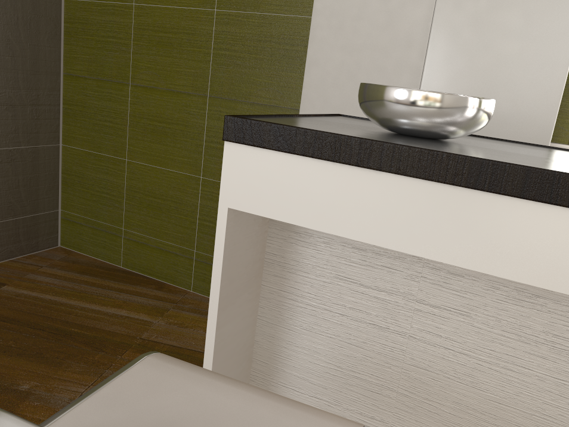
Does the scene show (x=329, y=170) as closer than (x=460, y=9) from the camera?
Yes

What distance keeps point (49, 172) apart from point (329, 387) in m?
2.51

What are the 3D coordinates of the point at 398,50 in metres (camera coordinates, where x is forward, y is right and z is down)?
(2.24, 0.48, -0.69)

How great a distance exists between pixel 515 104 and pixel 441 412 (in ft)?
4.42

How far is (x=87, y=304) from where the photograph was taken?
8.74 ft

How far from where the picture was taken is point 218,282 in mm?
1192

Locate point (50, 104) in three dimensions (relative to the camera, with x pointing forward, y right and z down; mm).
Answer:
(3100, -1373, -642)

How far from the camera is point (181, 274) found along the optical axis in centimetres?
298

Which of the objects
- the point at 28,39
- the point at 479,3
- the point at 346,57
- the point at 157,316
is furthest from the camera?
the point at 28,39

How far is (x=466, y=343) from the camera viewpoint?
1168mm

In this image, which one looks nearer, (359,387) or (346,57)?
(359,387)

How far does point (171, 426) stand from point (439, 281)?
683 millimetres

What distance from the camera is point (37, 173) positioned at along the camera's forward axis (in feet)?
10.2

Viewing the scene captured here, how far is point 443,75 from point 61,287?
2179 mm

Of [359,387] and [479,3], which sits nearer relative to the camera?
[359,387]

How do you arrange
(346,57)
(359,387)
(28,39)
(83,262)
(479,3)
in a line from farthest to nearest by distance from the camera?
(83,262)
(28,39)
(346,57)
(479,3)
(359,387)

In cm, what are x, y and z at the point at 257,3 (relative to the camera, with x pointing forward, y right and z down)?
(249, -12, -98)

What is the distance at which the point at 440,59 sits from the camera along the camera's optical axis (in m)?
2.18

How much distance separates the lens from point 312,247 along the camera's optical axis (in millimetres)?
1300

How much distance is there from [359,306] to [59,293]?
2006 millimetres

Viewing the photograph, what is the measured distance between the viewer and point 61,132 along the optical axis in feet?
10.5

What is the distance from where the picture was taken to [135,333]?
8.03ft

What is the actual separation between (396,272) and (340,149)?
37cm
